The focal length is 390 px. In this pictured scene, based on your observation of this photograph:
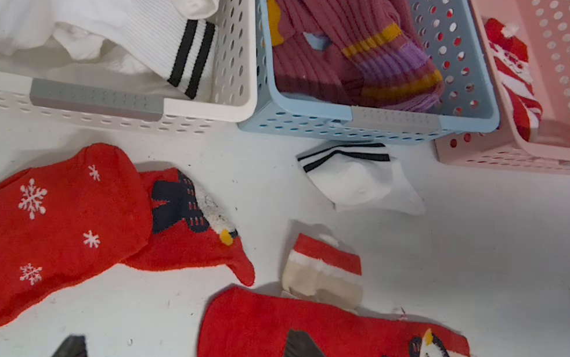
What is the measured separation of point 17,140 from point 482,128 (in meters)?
0.37

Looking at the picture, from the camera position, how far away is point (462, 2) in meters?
0.40

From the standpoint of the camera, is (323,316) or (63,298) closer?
(63,298)

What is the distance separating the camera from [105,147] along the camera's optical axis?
26.6 centimetres

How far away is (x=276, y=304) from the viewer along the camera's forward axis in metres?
0.32

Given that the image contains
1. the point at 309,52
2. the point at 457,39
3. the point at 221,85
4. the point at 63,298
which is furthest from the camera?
the point at 457,39

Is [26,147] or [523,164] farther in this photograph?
[523,164]

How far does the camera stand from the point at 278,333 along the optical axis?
1.045 feet

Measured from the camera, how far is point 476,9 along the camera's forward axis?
15.89 inches

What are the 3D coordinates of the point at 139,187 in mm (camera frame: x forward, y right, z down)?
(271, -107, 7)

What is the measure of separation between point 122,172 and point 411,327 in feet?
0.90

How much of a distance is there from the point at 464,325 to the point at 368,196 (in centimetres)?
14.7

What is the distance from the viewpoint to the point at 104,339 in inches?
10.38

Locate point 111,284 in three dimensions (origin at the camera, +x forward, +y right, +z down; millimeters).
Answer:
(273, -127, 73)

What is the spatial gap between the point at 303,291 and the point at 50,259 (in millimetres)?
195

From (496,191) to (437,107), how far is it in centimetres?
12.3

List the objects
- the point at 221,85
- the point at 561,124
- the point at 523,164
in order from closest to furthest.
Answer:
1. the point at 221,85
2. the point at 523,164
3. the point at 561,124

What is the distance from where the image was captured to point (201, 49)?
0.31m

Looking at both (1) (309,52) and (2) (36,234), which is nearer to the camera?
(2) (36,234)

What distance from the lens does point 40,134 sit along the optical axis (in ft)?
0.87

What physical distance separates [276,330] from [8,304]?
7.60 inches

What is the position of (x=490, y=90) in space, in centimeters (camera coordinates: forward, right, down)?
(37.8, 16.7, -7.3)

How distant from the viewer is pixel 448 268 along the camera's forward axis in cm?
42.5
